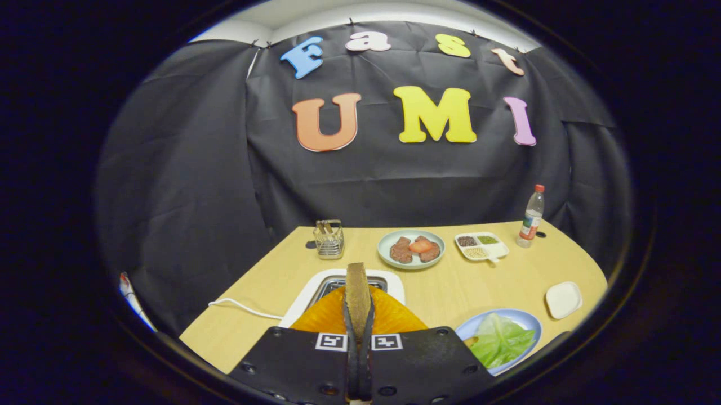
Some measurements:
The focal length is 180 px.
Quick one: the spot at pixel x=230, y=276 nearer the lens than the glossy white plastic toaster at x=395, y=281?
no
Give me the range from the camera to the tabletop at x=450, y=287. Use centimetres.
34.9
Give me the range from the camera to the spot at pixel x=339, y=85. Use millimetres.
681
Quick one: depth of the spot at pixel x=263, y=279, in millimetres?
407
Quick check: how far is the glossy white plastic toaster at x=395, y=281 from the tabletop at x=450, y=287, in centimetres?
26.0
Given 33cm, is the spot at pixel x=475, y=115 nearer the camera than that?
no
